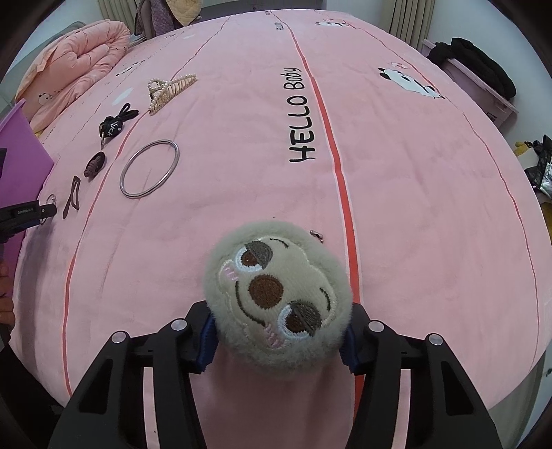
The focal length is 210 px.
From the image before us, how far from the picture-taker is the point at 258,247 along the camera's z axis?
0.305ft

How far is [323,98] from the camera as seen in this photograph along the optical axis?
203 millimetres

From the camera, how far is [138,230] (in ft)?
0.480

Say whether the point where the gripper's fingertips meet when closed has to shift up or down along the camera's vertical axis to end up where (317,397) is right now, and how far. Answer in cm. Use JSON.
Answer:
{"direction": "down", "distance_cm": 5.5}

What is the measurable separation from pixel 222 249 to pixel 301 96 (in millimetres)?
206

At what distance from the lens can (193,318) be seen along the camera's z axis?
84 millimetres

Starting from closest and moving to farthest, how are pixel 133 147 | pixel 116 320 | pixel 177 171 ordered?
pixel 116 320 < pixel 177 171 < pixel 133 147

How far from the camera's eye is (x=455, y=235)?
0.412 feet

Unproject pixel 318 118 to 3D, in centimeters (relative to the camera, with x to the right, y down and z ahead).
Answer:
(4.1, -11.8, 18.8)

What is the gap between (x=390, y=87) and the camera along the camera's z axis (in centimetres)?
21.6

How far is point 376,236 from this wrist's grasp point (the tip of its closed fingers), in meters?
0.075

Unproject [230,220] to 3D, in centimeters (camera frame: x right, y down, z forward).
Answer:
(-3.2, -1.1, 14.4)

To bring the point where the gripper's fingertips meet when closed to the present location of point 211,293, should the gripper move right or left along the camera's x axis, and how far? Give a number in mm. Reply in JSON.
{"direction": "left", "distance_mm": 31}

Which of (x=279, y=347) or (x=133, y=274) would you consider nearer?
(x=279, y=347)

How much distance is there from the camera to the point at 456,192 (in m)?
0.141

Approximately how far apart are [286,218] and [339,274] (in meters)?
0.065

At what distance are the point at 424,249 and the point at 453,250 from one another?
3.0cm

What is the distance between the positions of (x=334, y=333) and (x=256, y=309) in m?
0.034

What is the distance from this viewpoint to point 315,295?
83mm

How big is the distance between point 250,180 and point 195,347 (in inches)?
4.91

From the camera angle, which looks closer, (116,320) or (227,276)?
(227,276)

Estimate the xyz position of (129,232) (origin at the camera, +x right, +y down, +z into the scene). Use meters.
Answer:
(-0.124, -0.002, 0.146)

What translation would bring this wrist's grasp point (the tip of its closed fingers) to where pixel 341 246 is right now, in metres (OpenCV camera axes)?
(0.040, -0.029, 0.003)

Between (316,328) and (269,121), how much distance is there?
7.37 inches

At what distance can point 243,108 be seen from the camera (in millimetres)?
200

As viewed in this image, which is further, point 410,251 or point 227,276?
point 410,251

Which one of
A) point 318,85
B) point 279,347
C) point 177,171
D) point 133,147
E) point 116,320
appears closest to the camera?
point 279,347
